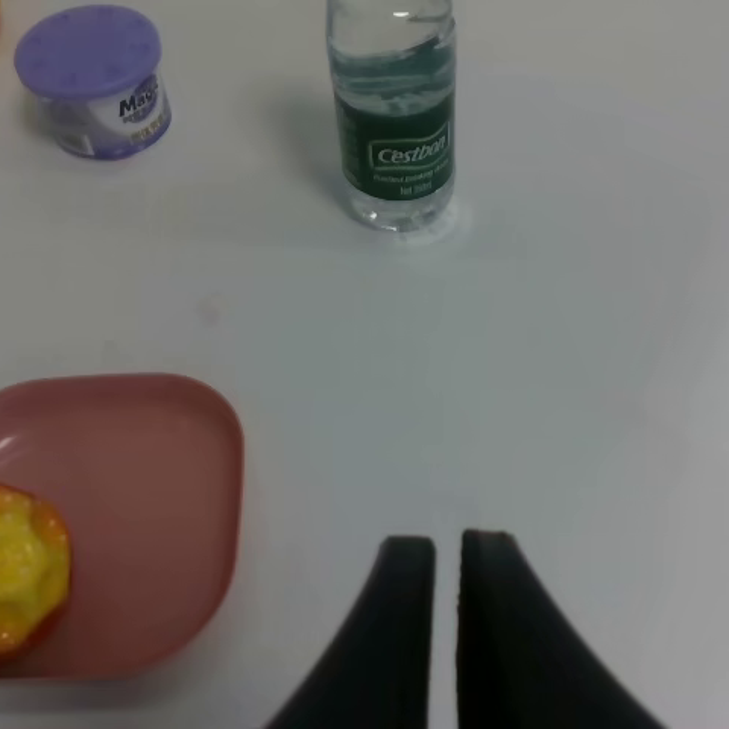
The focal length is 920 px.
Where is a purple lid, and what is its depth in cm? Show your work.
Location: (90, 75)
Edge pixels: (15, 52), (160, 52)
Size in the image = 160 - 15 = 145 px
True size ~ 7.1 cm
Distance = focal length * true size / size in the image = 920 * 7.1 / 145 = 45.0 cm
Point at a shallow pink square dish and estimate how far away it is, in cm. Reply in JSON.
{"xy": [170, 456], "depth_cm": 39.8}
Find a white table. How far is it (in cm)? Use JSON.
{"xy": [672, 378], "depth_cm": 42.9}
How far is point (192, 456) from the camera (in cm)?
39.8
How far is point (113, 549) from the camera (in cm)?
36.9
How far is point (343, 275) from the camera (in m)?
0.47
